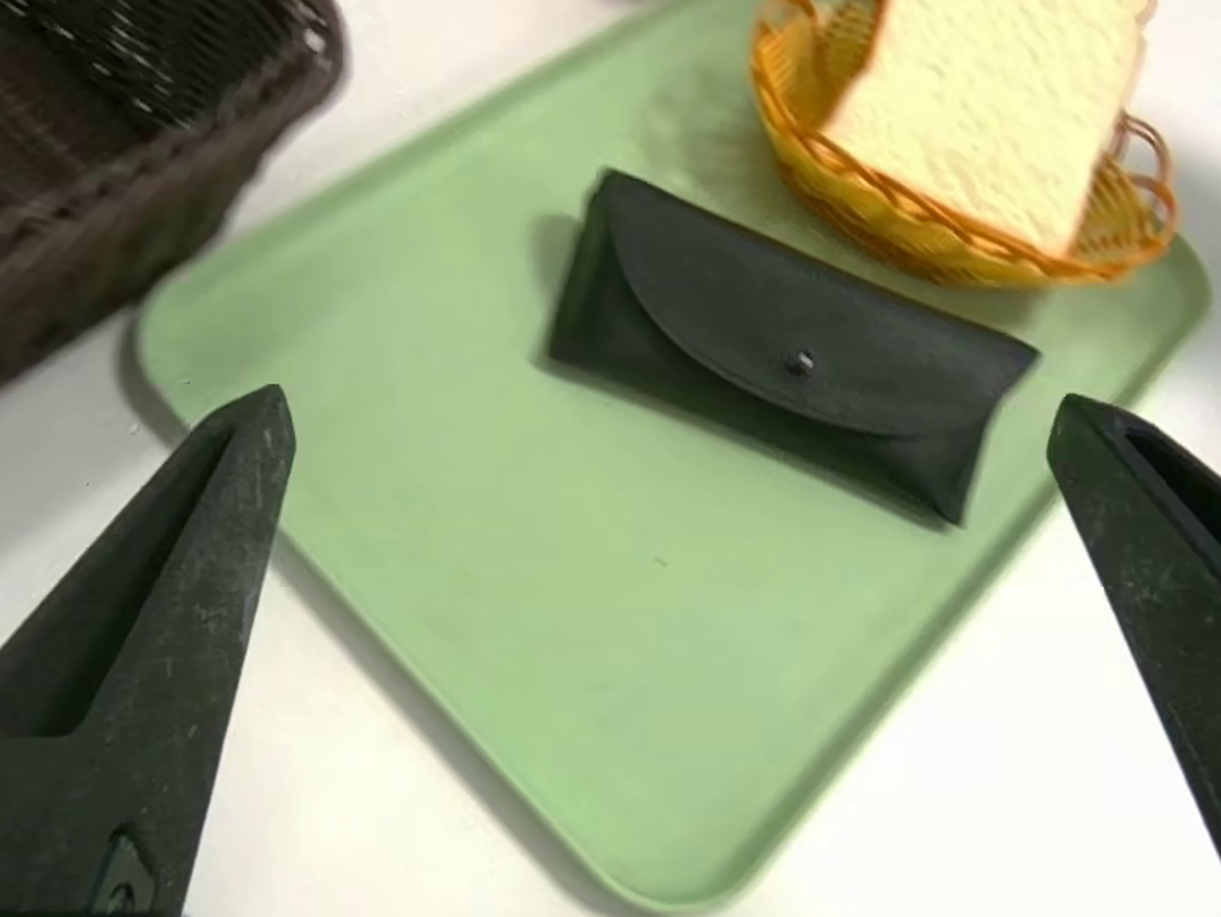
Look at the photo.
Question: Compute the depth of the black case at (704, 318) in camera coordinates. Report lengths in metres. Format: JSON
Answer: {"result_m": 0.353}

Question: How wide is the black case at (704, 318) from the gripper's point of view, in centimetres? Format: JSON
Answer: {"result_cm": 6.6}

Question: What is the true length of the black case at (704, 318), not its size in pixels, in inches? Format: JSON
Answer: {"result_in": 6.2}

